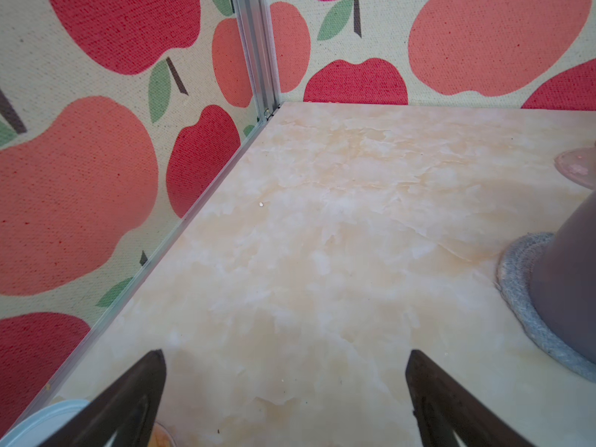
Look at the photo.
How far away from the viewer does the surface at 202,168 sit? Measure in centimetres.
37.6 centimetres
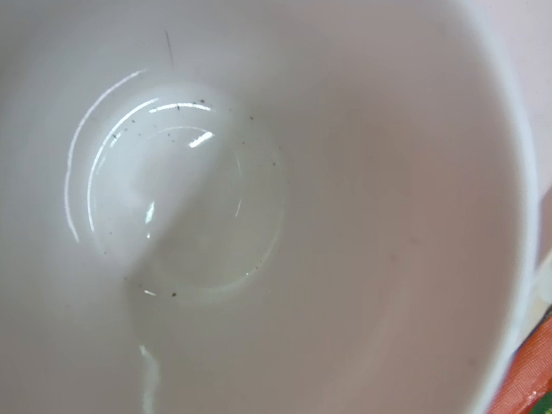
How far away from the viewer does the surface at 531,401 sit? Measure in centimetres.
17.1 centimetres
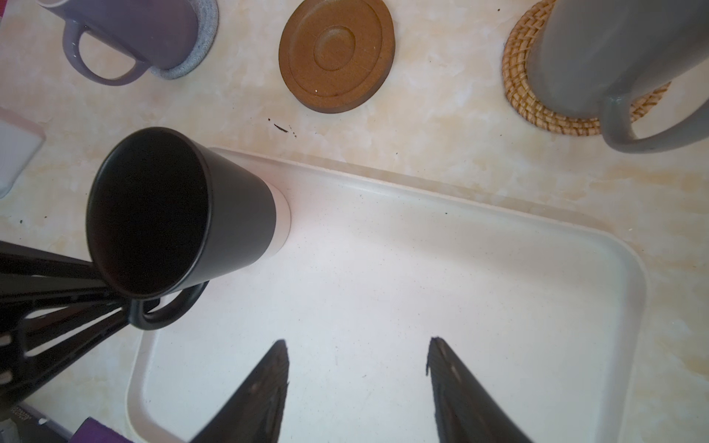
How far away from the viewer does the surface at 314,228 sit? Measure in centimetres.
22.3 centimetres
